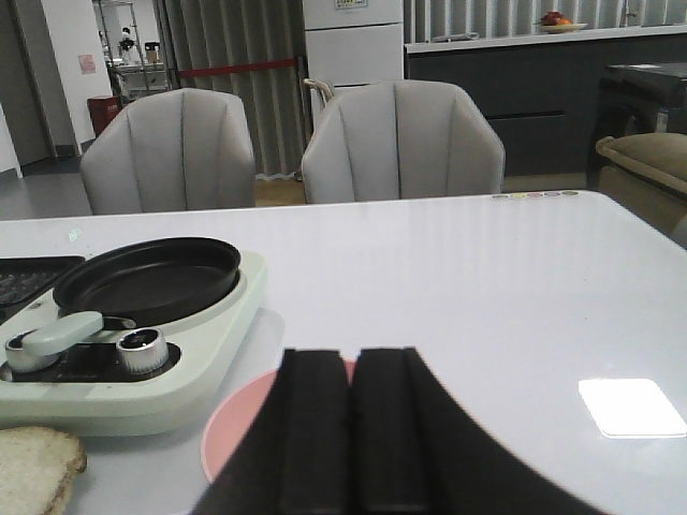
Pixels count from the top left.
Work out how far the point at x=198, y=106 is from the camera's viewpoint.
About 1498 mm.
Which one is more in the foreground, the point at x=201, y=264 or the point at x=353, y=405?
The point at x=353, y=405.
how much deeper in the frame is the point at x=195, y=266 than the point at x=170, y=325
About 130 mm.
